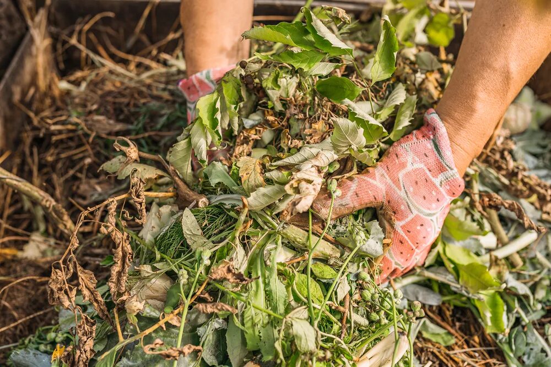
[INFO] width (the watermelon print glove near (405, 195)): 9.5 cm
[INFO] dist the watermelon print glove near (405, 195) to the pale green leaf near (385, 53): 14.1 cm
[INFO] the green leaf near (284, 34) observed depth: 57.4 cm
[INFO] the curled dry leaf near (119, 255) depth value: 53.9 cm
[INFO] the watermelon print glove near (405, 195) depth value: 59.2 cm
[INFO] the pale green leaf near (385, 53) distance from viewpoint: 57.9 cm
